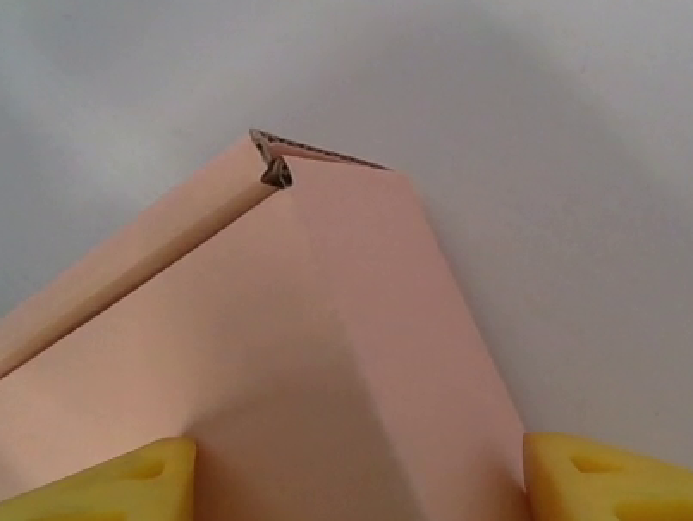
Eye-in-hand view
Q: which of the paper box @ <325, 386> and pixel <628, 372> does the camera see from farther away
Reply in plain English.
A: I'd go with pixel <628, 372>.
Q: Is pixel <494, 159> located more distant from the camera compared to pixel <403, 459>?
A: Yes
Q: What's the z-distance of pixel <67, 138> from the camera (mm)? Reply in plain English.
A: Looks like 155 mm.
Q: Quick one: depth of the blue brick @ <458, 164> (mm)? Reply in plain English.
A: I don't see a blue brick.
